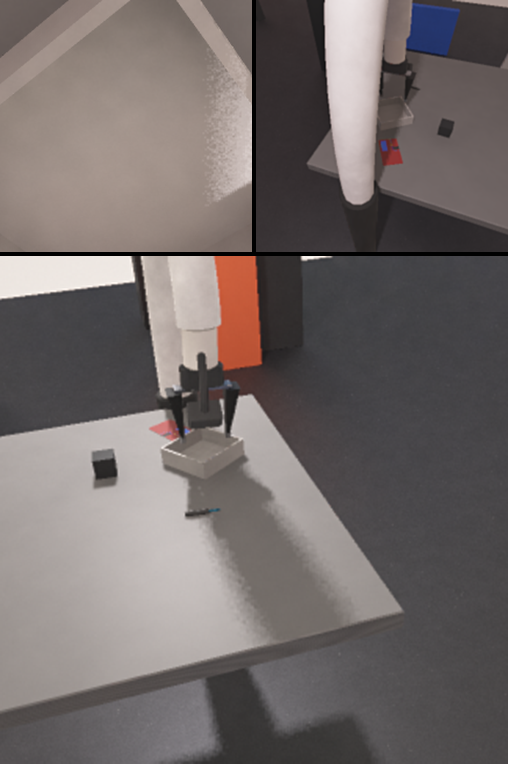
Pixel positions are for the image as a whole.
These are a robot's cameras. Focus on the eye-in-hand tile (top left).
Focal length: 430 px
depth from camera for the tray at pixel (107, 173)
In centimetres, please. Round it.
14 cm
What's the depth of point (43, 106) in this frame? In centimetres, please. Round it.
13 cm
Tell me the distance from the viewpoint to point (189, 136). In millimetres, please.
135 mm
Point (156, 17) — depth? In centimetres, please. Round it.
12 cm
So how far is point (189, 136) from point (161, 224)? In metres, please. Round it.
0.04 m
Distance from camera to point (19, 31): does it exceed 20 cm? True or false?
false
